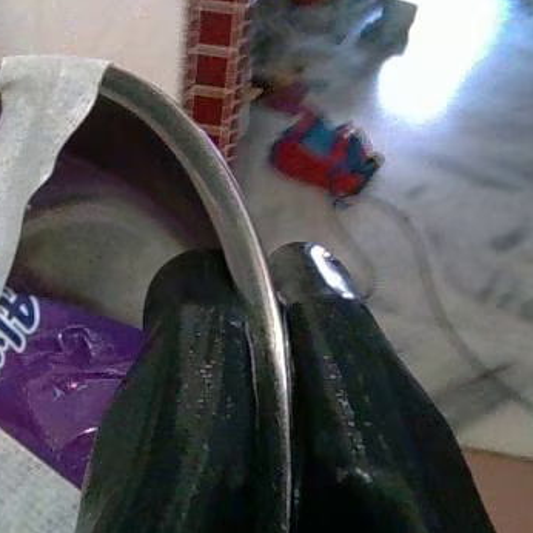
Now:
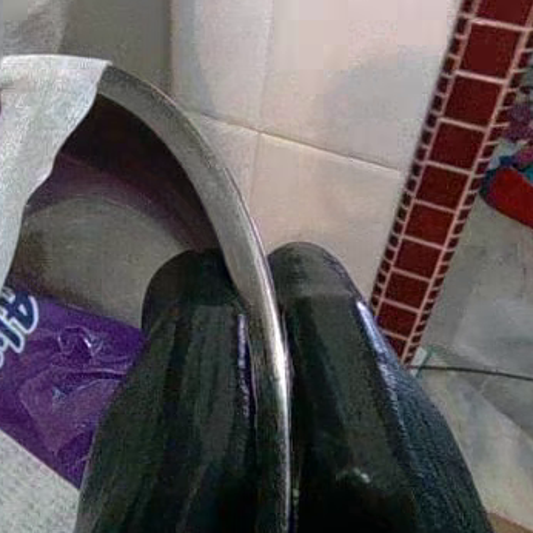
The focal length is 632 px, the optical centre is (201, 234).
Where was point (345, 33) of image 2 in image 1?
[102, 22]
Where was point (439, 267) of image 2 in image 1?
hidden
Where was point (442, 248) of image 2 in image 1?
hidden
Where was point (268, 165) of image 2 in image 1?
hidden
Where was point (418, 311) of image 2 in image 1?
hidden
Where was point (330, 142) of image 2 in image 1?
hidden
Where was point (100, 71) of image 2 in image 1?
on the gripper
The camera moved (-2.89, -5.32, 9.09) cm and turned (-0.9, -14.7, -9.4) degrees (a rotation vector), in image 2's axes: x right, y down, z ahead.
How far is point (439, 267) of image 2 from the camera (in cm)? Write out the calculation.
Same point in image 1: hidden, so can't triangulate
Estimated depth ≈ 69.9 cm
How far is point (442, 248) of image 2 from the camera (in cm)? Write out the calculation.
Same point in image 1: hidden, so can't triangulate
Estimated depth ≈ 68.2 cm
